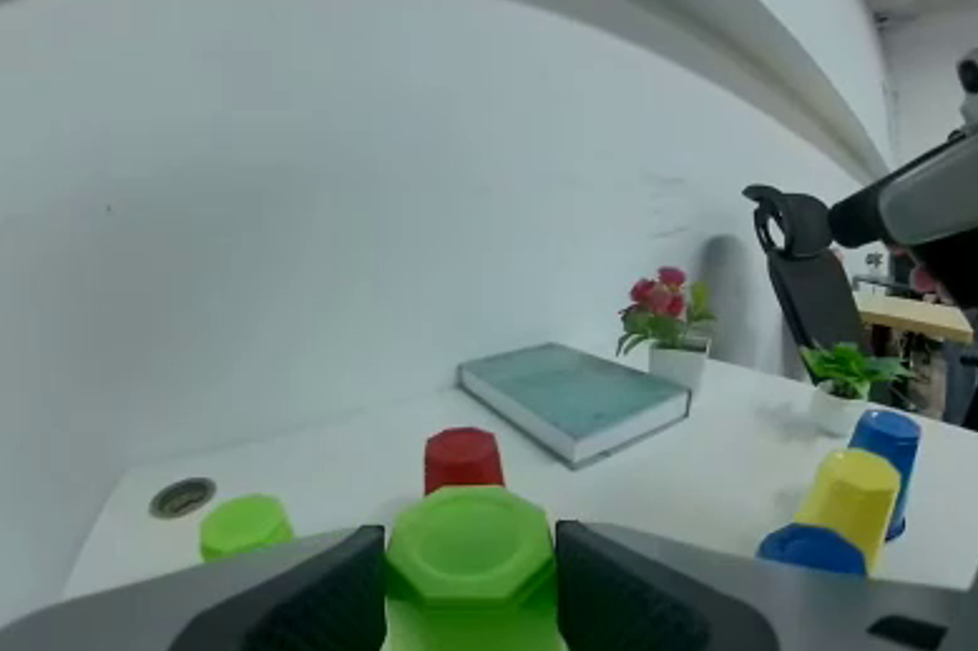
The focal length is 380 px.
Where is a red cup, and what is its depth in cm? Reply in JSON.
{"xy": [458, 456], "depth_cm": 22.1}
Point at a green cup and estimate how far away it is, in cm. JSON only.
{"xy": [247, 524], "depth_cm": 16.4}
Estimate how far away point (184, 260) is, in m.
0.34
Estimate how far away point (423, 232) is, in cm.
46.5
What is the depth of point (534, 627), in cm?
8.5
